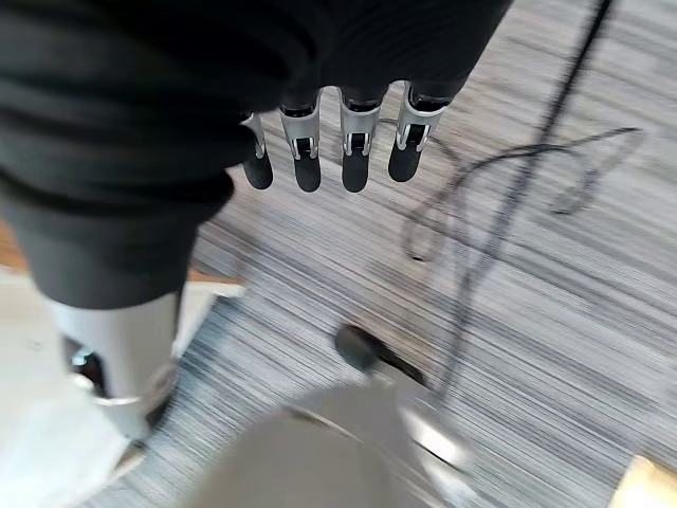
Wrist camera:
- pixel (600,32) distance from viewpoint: 0.513 meters
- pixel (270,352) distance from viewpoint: 0.623 meters
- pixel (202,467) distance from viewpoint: 0.632 meters
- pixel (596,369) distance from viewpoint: 0.519 meters
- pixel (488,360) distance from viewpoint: 0.544 meters
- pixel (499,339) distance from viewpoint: 0.545 meters
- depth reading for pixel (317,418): 0.216 meters
